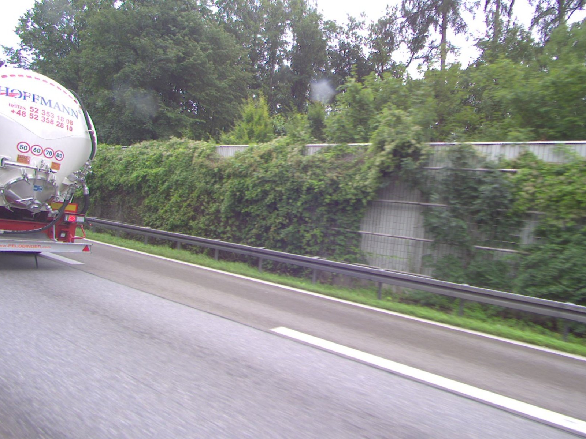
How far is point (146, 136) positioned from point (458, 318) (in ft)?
69.4

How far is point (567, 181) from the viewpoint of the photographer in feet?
26.8

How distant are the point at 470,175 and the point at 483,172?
39 cm

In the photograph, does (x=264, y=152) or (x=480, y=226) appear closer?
(x=480, y=226)

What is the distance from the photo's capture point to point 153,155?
16.9 metres

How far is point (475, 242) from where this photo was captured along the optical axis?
9.54 m

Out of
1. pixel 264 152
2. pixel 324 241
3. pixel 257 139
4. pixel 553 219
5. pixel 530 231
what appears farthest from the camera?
pixel 257 139

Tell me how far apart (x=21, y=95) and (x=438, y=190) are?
9430mm

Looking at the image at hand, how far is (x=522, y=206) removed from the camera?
8742 millimetres

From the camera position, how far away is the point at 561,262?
26.2 ft

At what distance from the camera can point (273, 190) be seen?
12635 millimetres

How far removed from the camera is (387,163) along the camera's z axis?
999 cm

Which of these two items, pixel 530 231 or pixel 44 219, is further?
pixel 530 231

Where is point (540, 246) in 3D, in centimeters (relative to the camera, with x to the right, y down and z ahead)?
(609, 63, 852)

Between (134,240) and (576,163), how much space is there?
17282 millimetres

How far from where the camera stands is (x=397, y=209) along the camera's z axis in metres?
11.0

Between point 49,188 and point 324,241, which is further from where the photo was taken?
point 324,241

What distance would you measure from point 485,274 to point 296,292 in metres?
4.91

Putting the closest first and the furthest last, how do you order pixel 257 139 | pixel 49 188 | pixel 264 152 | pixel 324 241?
1. pixel 49 188
2. pixel 324 241
3. pixel 264 152
4. pixel 257 139

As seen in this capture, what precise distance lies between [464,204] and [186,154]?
11169mm

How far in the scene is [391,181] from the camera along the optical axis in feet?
36.0

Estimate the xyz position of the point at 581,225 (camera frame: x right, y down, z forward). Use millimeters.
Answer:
(6892, 133, 8227)

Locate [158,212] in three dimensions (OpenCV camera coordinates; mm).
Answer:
(-6119, -295, 16880)
